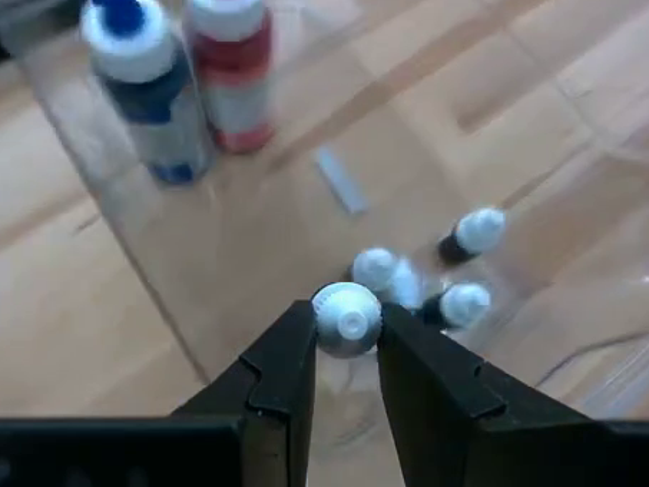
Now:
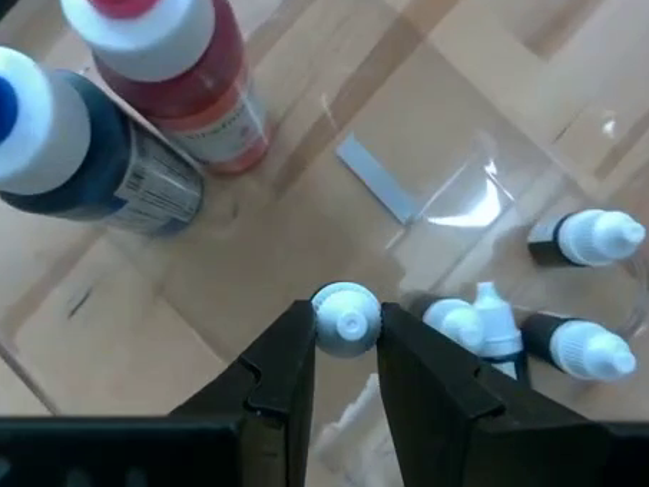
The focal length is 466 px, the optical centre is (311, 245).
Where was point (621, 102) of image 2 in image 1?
[516, 169]
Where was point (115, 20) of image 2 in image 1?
out of view
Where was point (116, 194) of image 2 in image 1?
[170, 107]
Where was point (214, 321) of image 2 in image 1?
[192, 257]
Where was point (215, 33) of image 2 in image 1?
[261, 29]
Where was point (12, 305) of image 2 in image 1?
[33, 213]
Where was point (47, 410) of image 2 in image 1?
[35, 300]
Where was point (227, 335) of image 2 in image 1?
[200, 270]
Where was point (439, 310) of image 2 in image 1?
[365, 255]
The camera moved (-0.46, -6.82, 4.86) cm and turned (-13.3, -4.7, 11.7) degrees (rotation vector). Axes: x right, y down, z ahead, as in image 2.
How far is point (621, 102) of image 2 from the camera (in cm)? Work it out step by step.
In image 1: (516, 169)
Lens distortion: small
Without the rotation = (516, 169) rotated by (13.3, 4.7, -11.7) degrees = (548, -5)
Shift in y = -5 − 102 = -107 px
Pixels from centre = -5 − 245 = -250 px
Depth = (focal length × move down − pixels from centre × move ahead) ÷ shift = (466 × (-6.82) − (-250) × 4.86) ÷ (-107) = (-3178.12 − (-1215)) ÷ (-107) = -1963.12 ÷ (-107) = 18.3 cm
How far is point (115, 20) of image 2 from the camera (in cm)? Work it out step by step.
In image 1: out of view, so can't triangulate
Depth ≈ 8.7 cm
